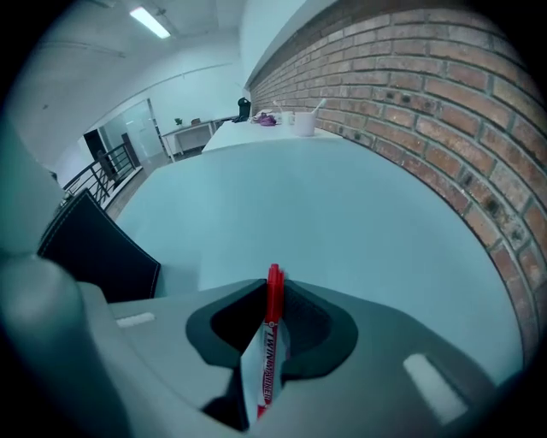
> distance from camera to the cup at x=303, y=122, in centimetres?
42.9 centimetres
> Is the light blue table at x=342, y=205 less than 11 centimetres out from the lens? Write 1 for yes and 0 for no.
0
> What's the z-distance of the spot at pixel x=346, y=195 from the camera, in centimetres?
19.4 centimetres
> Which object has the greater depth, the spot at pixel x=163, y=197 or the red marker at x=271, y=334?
the spot at pixel x=163, y=197
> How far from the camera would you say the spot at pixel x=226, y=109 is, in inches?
95.3 inches
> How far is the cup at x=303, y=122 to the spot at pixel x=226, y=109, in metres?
3.253 metres
